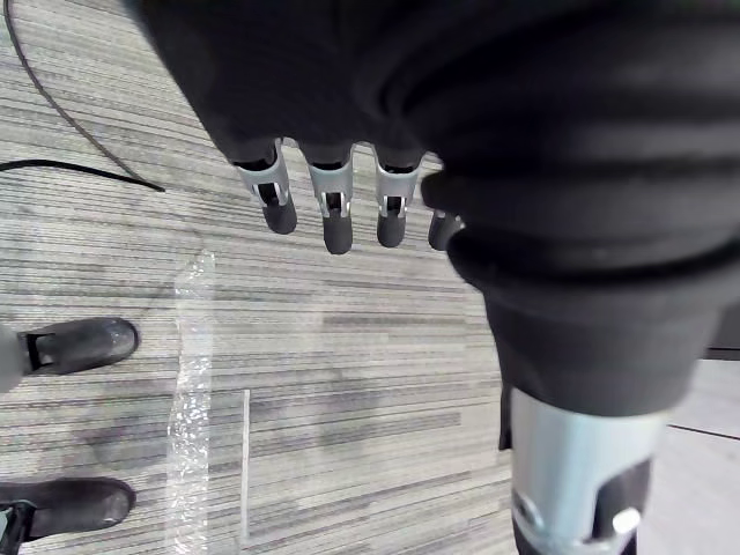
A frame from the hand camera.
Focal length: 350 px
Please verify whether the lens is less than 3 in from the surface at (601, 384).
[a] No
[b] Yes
[b] Yes
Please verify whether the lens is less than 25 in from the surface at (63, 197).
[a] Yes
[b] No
[a] Yes
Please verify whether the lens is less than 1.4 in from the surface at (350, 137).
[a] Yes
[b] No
[b] No
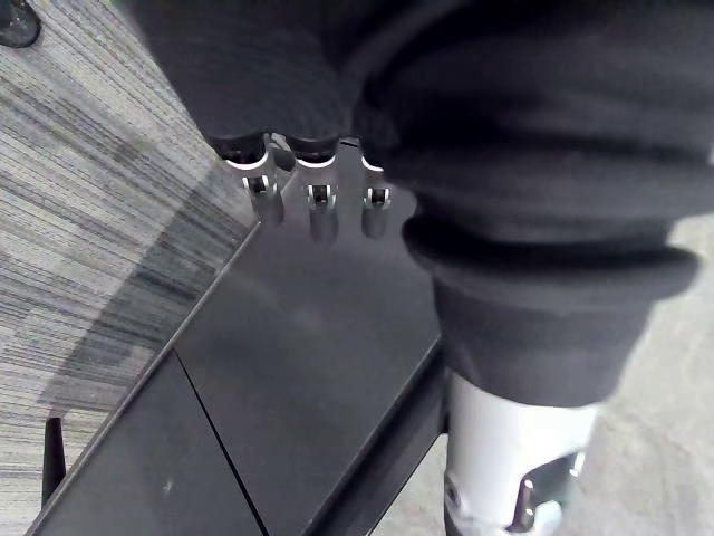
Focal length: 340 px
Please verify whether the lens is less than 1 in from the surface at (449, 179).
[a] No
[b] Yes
[a] No
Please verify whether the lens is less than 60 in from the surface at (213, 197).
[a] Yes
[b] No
[a] Yes
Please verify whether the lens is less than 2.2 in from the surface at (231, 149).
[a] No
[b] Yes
[a] No
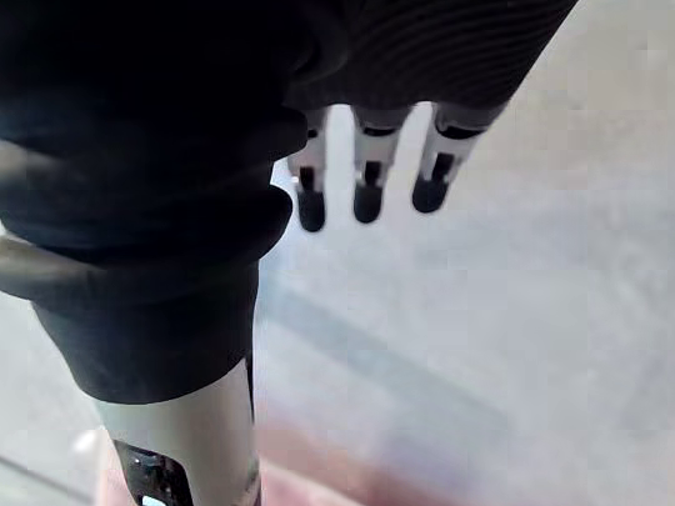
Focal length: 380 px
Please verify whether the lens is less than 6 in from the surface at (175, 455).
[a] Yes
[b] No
[a] Yes
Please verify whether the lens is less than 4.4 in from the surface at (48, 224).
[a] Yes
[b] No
[a] Yes
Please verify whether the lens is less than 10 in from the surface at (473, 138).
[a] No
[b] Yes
[b] Yes
